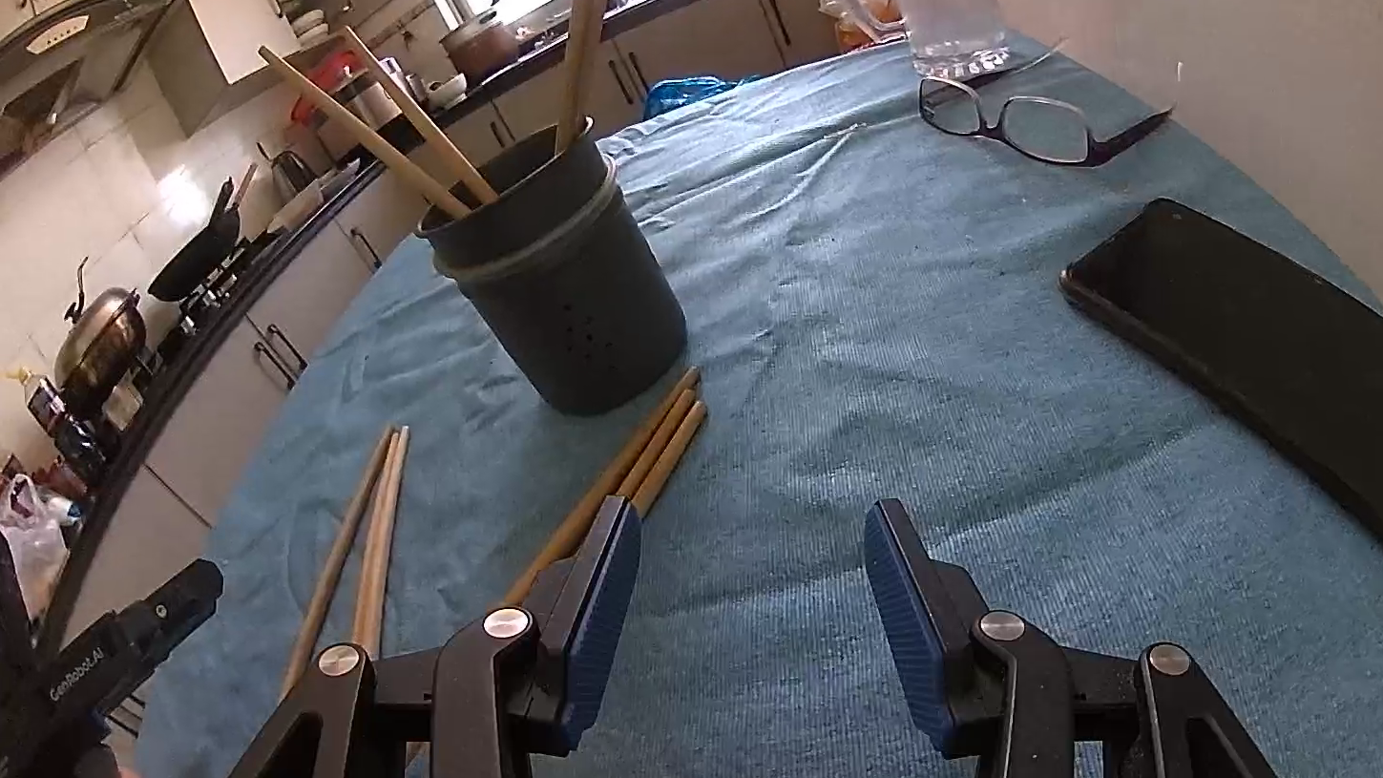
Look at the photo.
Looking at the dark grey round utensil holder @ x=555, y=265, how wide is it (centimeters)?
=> 7.0 cm.
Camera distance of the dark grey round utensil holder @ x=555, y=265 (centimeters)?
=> 19.4 cm.
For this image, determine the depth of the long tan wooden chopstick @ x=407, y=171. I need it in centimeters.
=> 20.5 cm.
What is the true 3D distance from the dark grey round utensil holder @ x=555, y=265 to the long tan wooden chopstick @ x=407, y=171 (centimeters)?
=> 8.8 cm.
